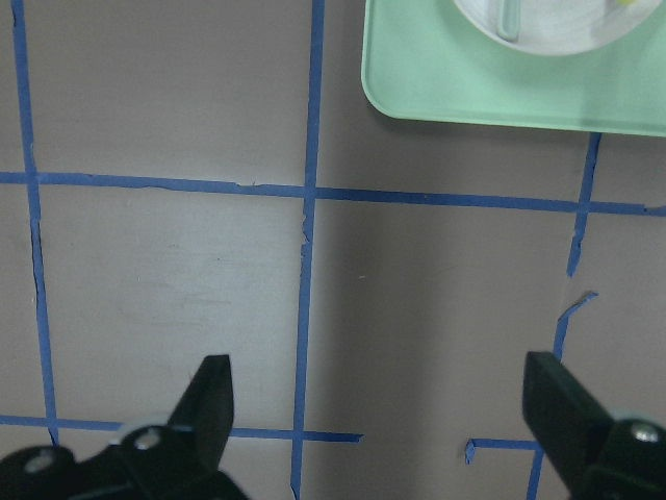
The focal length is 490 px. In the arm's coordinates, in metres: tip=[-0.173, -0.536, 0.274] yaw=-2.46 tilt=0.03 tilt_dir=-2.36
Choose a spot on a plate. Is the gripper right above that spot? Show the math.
Plate: pixel (556, 26)
Going straight down, the gripper lands at: (353, 229)
Offset right in the image ~ 0.164 m
Offset up in the image ~ 0.163 m
Image right, in the arm's axes = (cos(yaw), sin(yaw)) = (cos(-2.46), sin(-2.46)) = (-0.777, -0.630)
Image up, in the arm's axes = (-sin(yaw), cos(yaw)) = (0.630, -0.777)
Move = offset right * image right + offset up * image up = 0.164 * (-0.777, -0.630) + 0.163 * (0.630, -0.777) = (-0.025, -0.230) m
Target = tip + move = (-0.173, -0.536) + (-0.025, -0.230) = (-0.198, -0.766) m
Length of the move = sqrt((-0.025)**2 + (-0.230)**2) = 0.231 m
Lined up (within 0.02 m)? 0.231 >= 0.02, so no
